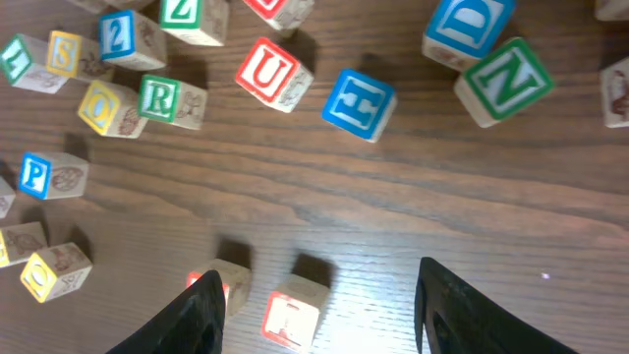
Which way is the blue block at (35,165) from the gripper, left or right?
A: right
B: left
B: left
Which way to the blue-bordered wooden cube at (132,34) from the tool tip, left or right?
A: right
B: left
B: left
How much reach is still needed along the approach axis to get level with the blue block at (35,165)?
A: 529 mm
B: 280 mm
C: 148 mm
C: 148 mm
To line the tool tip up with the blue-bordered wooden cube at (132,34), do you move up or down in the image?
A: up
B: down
A: up
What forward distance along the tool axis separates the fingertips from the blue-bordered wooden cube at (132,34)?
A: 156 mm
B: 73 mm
A: 156 mm
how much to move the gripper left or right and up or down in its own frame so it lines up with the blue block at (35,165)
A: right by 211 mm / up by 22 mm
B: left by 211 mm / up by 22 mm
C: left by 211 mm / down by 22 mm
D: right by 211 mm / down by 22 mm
C: left by 211 mm / down by 22 mm
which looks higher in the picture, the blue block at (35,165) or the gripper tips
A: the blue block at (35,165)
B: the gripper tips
A: the blue block at (35,165)
